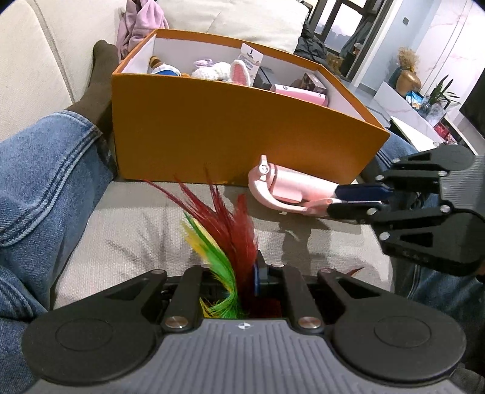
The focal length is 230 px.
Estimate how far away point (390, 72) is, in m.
2.130
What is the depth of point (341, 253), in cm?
24.9
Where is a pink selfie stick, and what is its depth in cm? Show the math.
Pixel: (275, 185)
Opposite edges: (249, 174), (328, 205)
Span in the image = √((328 − 249)² + (205 − 174)²) = 85 px
Physical span ≈ 8.1 cm
Depth = focal length × physical span ÷ span in the image = 230 × 8.1 ÷ 85 = 21.9 cm
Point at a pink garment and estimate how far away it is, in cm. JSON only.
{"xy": [137, 28], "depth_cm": 34.4}
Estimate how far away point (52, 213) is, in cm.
11.1
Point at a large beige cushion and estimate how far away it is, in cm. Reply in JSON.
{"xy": [273, 23], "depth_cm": 47.0}
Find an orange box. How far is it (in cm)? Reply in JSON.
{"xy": [175, 126], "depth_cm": 17.7}
